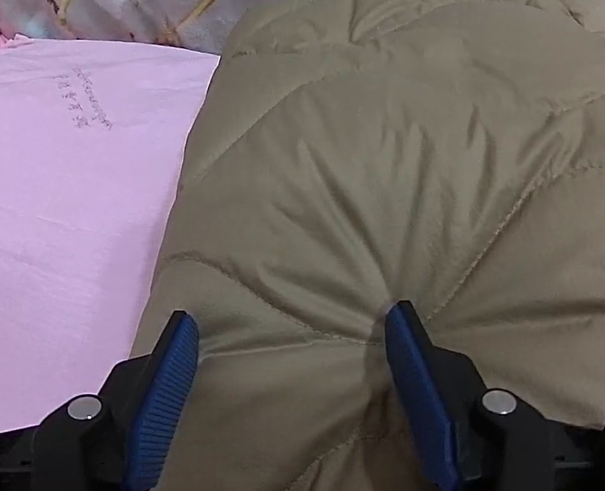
Quick one: depth of the folded tan jacket @ (477, 237), in millimetres?
Answer:
115 millimetres
Quick one: depth of point (420, 34), in millimetres?
Answer:
152 millimetres
Quick one: depth of point (80, 325), in millimetres?
Answer:
192 millimetres
Quick one: depth of point (208, 446), in millimetres?
Answer:
105 millimetres
Quick one: depth of point (50, 247), in millimetres?
Answer:
221 millimetres
Quick one: depth of point (428, 430), in millimetres?
Answer:
80 millimetres
Distance of point (202, 299) from camera < 100 millimetres?
Answer:
no
Guess how far point (16, 179) is from the lens. In millimetres, please.
Answer:
249 millimetres
